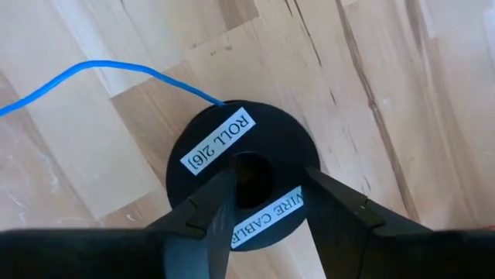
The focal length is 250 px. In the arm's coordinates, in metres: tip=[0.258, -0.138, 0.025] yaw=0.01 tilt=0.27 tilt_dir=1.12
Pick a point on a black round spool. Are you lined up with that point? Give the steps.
Black round spool: pixel (275, 142)
Where the gripper would land: (269, 177)
Offset right in the picture ≈ 0.002 m
Offset up in the picture ≈ 0.016 m
Picture right, in the arm's axes = (cos(yaw), sin(yaw)) = (cos(0.01), sin(0.01)) = (1.000, 0.010)
Picture up, in the arm's axes = (-sin(yaw), cos(yaw)) = (-0.010, 1.000)
Move = offset right · picture right + offset up · picture up = 0.002 · (1.000, 0.010) + 0.016 · (-0.010, 1.000) = (0.002, 0.016) m
New position = tip + move = (0.258, -0.138) + (0.002, 0.016) = (0.260, -0.122) m
Length of the move = √(0.002² + 0.016²) = 0.016 m
Lined up (within 0.02 m)? 0.016 < 0.02, so yes
